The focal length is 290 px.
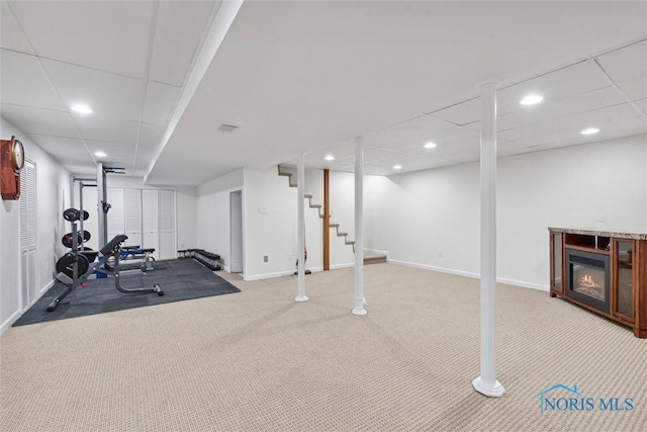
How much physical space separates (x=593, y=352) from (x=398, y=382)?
1956 mm

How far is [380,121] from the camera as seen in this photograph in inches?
117

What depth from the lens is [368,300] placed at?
13.7ft

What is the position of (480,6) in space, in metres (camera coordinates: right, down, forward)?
(0.73, -0.97, 1.33)

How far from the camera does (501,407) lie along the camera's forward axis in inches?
74.5

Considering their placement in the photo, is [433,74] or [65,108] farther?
[65,108]

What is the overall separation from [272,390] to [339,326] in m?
1.29

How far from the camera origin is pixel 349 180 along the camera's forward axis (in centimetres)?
715

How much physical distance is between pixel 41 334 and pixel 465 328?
459 cm

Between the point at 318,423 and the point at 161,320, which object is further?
the point at 161,320

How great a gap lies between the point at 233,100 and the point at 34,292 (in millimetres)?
4429

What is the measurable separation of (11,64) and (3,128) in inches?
63.5

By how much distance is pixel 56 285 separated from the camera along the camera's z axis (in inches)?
205

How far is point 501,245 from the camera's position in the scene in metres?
5.21

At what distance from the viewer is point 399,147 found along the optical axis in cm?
442

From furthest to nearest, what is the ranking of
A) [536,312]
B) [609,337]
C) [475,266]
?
[475,266], [536,312], [609,337]

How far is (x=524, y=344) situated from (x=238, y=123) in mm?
3616

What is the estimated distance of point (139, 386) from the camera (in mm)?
2109

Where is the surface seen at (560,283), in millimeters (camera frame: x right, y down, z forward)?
(3457, 988, 4164)

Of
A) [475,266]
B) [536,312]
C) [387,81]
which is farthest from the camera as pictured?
[475,266]

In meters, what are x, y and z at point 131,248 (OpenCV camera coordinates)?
(-4.36, 0.74, 6.50)

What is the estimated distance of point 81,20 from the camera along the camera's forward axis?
1689mm

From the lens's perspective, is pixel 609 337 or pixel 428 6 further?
pixel 609 337
